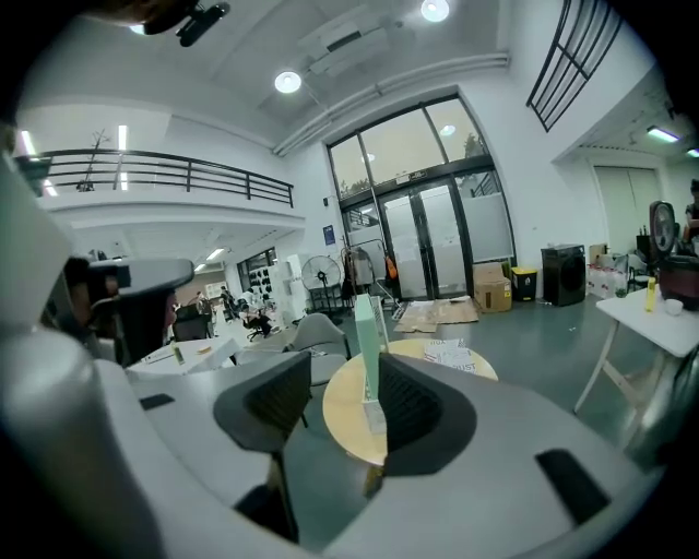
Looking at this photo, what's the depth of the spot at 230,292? 675.0 centimeters
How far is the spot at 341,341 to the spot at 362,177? 353.9 centimeters
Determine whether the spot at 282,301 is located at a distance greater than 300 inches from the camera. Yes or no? no
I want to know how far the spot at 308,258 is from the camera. 413.0 centimeters
